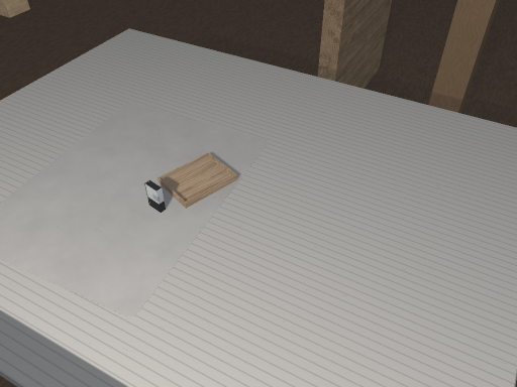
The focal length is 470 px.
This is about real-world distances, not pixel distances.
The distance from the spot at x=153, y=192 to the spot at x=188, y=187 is 0.089 m.
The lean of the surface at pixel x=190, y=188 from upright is 90 degrees.
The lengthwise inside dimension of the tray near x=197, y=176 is 0.117 m.
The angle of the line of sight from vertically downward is 48 degrees.
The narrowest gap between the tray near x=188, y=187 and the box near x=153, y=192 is 0.030 m.
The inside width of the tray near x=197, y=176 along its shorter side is 0.089 m.
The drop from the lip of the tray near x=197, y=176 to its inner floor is 0.011 m.
